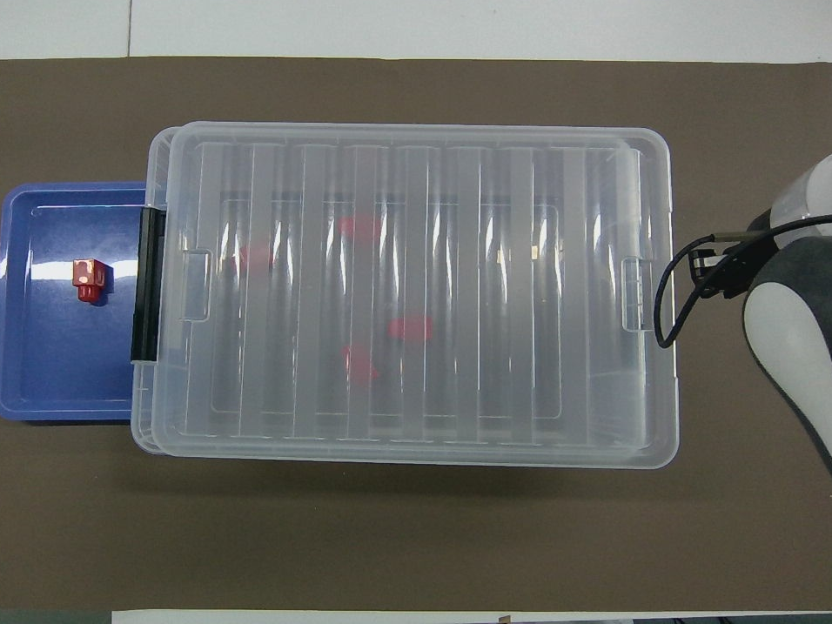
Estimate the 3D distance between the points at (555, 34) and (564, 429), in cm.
61.0
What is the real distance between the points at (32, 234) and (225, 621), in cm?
61.3
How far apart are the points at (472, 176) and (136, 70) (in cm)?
54.8
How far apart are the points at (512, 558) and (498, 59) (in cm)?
72.4
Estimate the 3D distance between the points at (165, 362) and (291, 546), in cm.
32.7
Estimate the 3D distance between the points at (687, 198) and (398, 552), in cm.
65.7
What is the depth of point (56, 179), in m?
0.880
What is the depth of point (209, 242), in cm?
69.7
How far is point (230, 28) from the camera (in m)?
0.913
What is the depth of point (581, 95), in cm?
89.1
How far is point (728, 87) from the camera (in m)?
0.890
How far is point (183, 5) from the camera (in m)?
0.914
